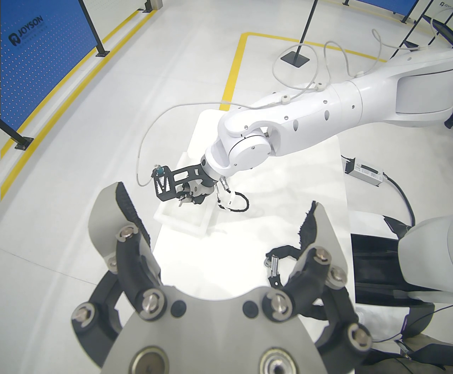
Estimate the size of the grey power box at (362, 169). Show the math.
True size ≈ 28.6 cm
Endpoints: (346, 163), (382, 178)
Apparent size = √((382 − 346)² + (178 − 163)²) = 39 px
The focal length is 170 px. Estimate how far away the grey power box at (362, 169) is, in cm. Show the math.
Depth = focal length × true size / apparent size = 170 × 28.6 / 39 = 124.7 cm
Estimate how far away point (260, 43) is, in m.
2.224
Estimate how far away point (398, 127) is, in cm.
161.1
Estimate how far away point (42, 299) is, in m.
0.940
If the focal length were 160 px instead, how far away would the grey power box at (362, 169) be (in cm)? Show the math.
Depth = focal length × true size / apparent size = 160 × 28.6 / 39 = 117.3 cm
